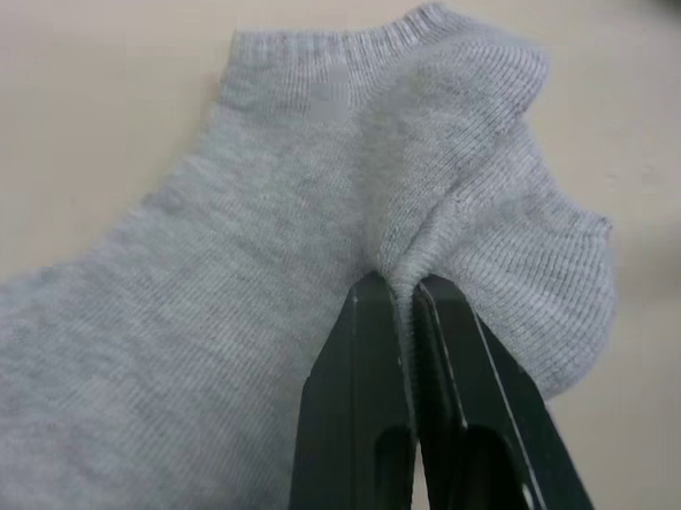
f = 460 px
does pixel (314, 62) exceed 5 cm in distance from the camera
Write 1 for yes and 0 for no. 1
Quick one: pixel (507, 210) nearer the lens than pixel (372, 321)? Write 1 for yes and 0 for no. 0
Quick one: pixel (44, 414) nearer the lens than pixel (357, 213)? Write 1 for yes and 0 for no. 1
Please report the distance between the lens and pixel (364, 92). Report lengths in centimeters. A rough figure will do. approximately 12 cm
What's the z-distance of pixel (443, 262) from the camera, in centimeters? A rough figure will do. approximately 9 cm
